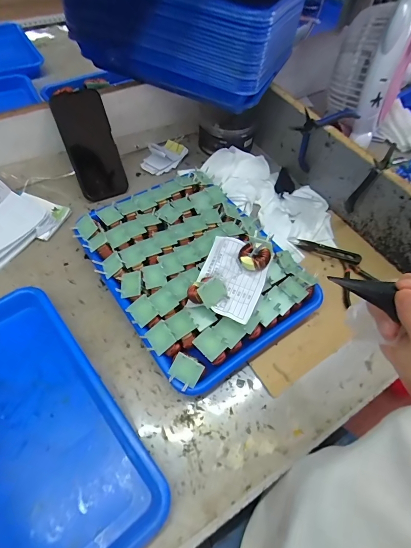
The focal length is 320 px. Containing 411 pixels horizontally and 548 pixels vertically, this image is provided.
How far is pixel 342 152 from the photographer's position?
518mm

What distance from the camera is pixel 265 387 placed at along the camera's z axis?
42.1 cm

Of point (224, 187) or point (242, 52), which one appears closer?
point (242, 52)

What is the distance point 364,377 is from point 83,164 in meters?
0.544

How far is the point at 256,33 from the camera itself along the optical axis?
416mm

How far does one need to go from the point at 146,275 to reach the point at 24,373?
0.193 metres

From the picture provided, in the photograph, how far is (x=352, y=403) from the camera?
16.52 inches

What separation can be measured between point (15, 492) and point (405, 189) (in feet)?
1.999

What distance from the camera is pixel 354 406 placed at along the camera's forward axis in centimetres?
41.8

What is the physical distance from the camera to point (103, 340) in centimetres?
43.7

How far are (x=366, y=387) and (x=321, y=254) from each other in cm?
21.1

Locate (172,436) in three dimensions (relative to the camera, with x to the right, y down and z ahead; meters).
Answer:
(-0.039, 0.192, 0.383)

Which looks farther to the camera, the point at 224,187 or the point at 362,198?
the point at 224,187

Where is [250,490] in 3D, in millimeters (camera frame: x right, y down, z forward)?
(50, 240, 360)

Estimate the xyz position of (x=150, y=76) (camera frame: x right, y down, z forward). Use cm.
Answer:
(-9.0, -32.5, 53.5)

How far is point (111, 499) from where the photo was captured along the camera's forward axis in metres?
0.341

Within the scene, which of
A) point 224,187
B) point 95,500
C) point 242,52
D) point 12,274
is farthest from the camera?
point 224,187

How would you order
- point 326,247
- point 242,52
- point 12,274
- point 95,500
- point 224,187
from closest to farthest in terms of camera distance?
point 95,500 < point 242,52 < point 12,274 < point 326,247 < point 224,187

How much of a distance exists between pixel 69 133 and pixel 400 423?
0.579m

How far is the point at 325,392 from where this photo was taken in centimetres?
42.2

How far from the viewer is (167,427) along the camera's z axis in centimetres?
38.8

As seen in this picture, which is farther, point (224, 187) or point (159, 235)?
point (224, 187)

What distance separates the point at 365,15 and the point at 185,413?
703 millimetres
